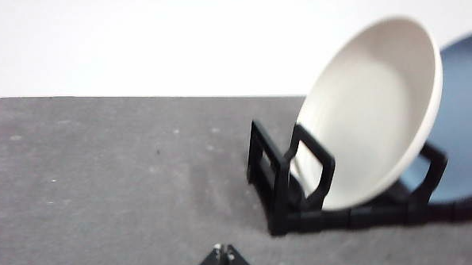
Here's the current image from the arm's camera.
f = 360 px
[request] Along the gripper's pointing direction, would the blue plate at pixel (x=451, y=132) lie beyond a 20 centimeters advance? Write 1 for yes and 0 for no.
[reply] 1
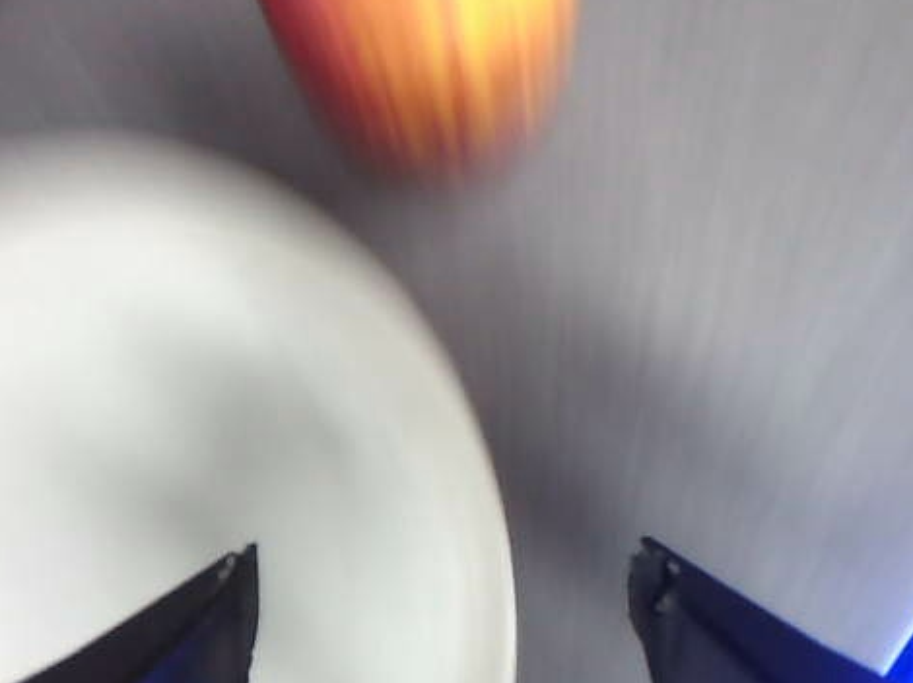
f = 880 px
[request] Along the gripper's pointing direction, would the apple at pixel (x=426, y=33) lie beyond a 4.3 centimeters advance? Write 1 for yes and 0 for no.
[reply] 1
